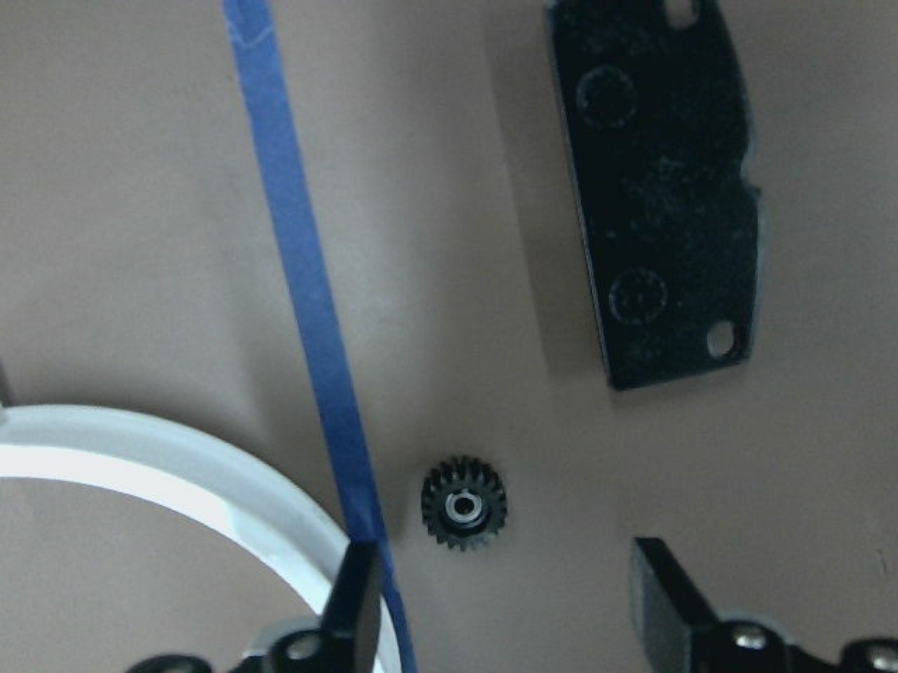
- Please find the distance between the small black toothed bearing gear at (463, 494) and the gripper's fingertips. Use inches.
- Roughly 0.8 in.
